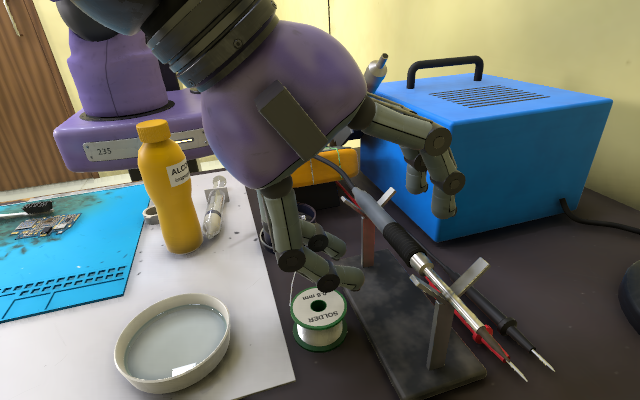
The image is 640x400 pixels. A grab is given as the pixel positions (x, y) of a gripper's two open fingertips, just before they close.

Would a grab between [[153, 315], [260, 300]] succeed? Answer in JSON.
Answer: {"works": false, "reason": "finger_hits_object"}

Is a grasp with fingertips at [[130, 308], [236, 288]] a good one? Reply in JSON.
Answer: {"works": false, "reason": "slips"}

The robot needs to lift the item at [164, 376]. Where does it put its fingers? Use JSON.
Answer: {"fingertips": [[115, 377], [235, 320]]}

